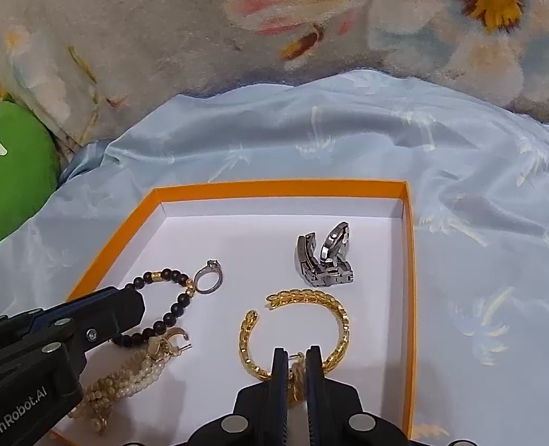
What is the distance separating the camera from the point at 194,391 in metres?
0.151

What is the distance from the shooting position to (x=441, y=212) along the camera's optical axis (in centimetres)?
21.6

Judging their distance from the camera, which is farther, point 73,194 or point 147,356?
point 73,194

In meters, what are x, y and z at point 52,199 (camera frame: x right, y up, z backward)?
(-0.300, 0.045, -0.376)

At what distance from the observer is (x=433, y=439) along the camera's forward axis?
0.107 metres

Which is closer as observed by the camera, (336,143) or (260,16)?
(336,143)

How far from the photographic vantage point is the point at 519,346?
0.128 metres

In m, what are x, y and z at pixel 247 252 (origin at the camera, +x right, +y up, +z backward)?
(-0.019, -0.020, -0.228)

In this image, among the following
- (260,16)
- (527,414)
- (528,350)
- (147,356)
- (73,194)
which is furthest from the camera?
(73,194)

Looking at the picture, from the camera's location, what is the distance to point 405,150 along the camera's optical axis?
24.2cm

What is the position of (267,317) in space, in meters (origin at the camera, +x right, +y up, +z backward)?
(-0.004, -0.053, -0.181)

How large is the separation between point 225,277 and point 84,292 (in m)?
0.100

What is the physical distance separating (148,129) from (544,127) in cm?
43.8

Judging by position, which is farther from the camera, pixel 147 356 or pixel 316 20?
pixel 316 20

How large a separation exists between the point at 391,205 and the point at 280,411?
0.582ft

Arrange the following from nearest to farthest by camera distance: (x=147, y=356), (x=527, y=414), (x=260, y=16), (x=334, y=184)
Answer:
(x=527, y=414) < (x=147, y=356) < (x=334, y=184) < (x=260, y=16)

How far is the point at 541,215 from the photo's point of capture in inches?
7.13

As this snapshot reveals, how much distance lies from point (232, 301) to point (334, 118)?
6.63 inches

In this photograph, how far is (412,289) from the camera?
145 mm

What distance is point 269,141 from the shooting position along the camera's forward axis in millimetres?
299

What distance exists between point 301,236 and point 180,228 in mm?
111

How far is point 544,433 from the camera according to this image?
8.9 centimetres

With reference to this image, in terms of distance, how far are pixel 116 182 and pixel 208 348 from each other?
9.92 inches
